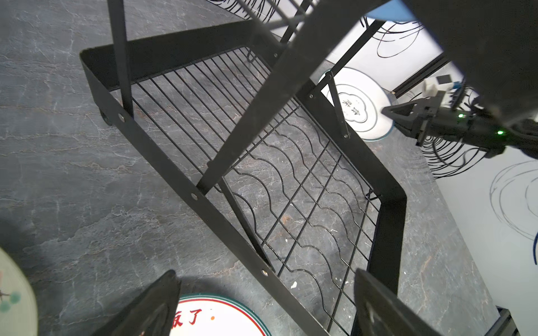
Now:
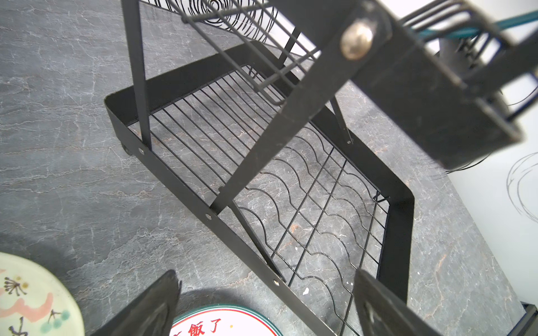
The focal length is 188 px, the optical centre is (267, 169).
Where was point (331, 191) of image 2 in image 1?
[325, 185]
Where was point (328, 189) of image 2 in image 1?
[322, 182]
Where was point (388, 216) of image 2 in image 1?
[379, 215]
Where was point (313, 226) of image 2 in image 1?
[305, 218]
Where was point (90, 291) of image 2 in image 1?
[50, 273]
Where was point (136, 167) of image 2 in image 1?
[115, 139]
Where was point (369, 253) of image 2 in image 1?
[360, 250]
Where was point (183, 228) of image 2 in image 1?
[165, 209]
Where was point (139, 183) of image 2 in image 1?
[118, 157]
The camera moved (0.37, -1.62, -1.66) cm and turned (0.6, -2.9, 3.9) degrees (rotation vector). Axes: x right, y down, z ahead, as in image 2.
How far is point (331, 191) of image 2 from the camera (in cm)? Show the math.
Same point in image 1: (325, 185)
Lens distortion: small
Corrected for the turn = (325, 185) rotated by (-0.6, 2.9, -3.9) degrees = (337, 183)
Disparity in y = 183 − 191 = -8 px, too small to triangulate
Depth by eye ≈ 34.9 cm
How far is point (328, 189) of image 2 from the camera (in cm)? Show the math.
Same point in image 1: (322, 182)
Lens distortion: small
Corrected for the turn = (322, 182) rotated by (-0.6, 2.9, -3.9) degrees = (333, 180)
Disparity in y = 180 − 189 = -9 px, too small to triangulate
Depth by eye ≈ 35.4 cm
